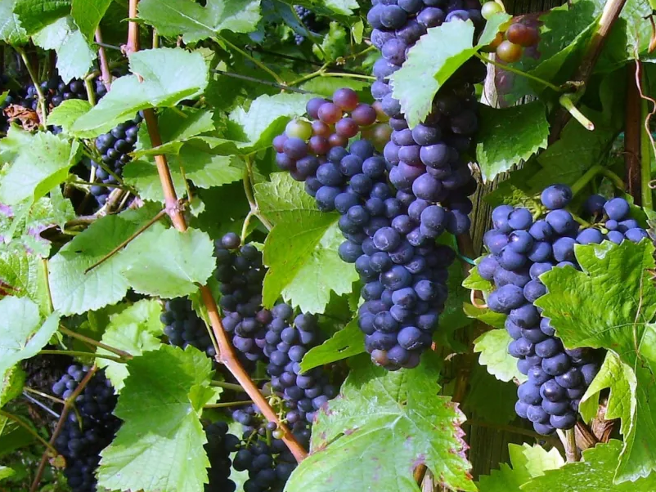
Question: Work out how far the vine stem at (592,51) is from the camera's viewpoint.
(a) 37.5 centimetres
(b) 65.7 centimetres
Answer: b

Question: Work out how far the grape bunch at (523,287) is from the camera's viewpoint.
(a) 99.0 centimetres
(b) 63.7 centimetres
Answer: b

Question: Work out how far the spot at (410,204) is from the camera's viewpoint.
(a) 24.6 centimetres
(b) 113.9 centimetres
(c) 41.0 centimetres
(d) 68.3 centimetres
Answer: d

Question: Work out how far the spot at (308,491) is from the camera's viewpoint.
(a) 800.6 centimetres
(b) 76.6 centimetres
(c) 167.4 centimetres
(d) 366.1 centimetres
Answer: b

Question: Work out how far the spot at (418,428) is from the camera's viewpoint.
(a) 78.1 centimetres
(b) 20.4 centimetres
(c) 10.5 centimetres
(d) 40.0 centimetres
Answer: a

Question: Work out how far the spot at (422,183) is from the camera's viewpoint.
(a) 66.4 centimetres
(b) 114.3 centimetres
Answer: a

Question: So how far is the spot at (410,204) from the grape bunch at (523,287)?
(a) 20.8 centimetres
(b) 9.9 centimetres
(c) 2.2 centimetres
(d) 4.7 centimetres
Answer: b

